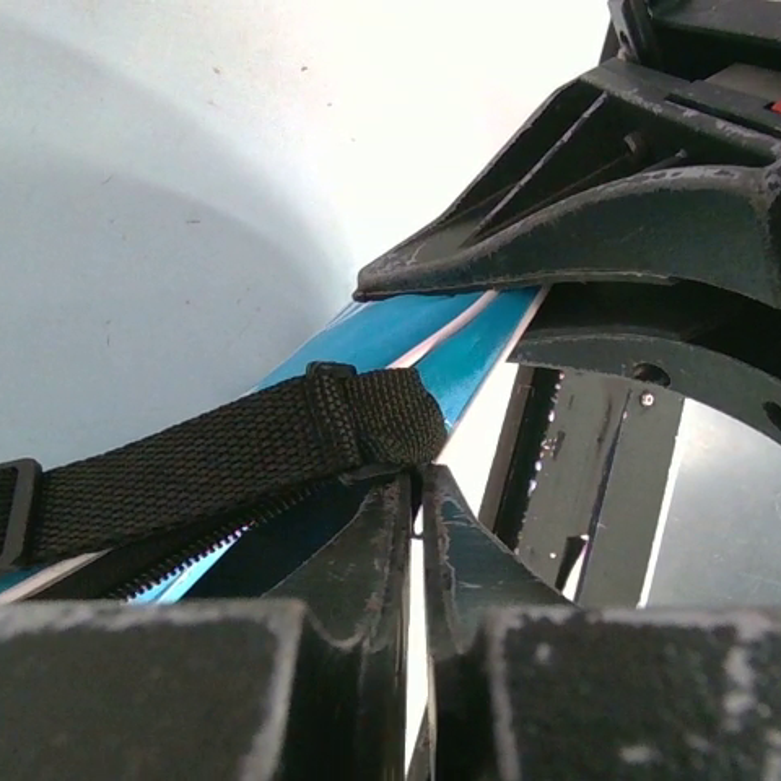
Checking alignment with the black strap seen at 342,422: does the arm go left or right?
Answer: left
